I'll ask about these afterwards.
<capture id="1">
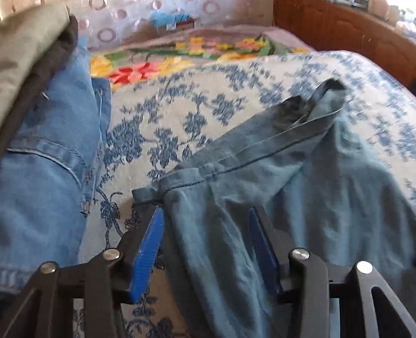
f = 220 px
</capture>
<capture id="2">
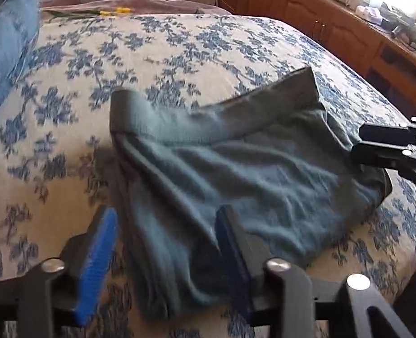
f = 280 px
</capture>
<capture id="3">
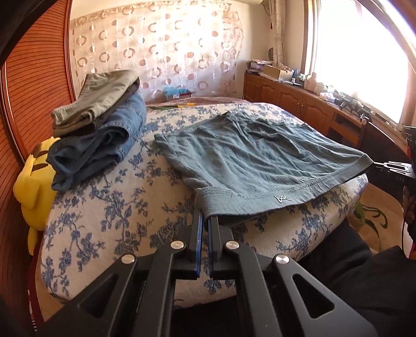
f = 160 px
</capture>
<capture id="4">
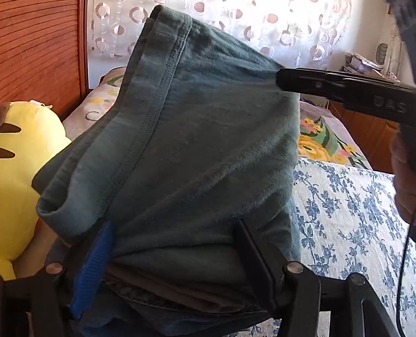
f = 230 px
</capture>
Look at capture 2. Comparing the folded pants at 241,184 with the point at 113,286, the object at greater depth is the folded pants at 241,184.
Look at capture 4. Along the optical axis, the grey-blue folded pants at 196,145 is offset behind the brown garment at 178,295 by 1.1 in.
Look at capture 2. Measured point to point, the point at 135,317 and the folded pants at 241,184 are 3.9 in apart.
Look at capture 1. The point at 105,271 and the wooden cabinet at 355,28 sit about 66.2 in from each other.
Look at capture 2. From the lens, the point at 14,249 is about 5.0 in away.
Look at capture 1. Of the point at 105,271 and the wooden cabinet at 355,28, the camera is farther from the wooden cabinet at 355,28.
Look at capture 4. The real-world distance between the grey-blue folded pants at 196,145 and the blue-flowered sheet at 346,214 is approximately 11.3 in.
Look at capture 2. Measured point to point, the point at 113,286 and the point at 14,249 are 2.5 in apart.
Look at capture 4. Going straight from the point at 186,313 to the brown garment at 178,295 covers 0.5 in.
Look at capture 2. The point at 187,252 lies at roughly 5.4 in from the camera.
